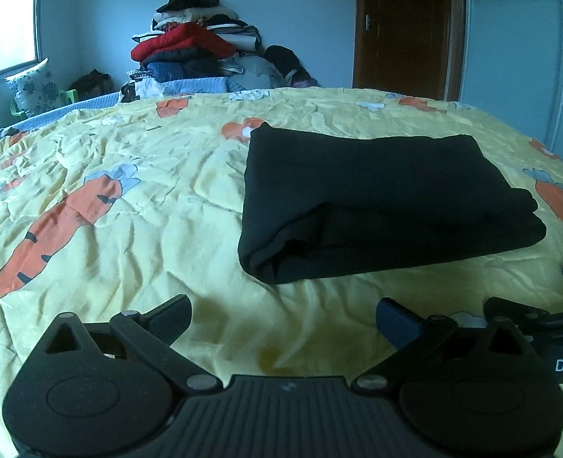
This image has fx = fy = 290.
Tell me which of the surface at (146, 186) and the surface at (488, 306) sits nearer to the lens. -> The surface at (488, 306).
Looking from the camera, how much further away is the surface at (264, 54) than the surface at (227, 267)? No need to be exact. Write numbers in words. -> One hundred eighty-six centimetres.
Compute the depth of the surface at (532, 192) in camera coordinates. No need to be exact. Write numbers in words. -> Twenty-six centimetres.
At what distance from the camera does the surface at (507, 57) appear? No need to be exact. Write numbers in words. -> Seventy-seven centimetres.
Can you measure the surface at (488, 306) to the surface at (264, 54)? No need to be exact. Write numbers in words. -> Two hundred forty-two centimetres.
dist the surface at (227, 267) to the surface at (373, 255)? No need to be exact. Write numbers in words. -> Nine centimetres.
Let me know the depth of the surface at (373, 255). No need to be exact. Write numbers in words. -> Seventeen centimetres.
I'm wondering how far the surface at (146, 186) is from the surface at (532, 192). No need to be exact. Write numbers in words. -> Forty-six centimetres.
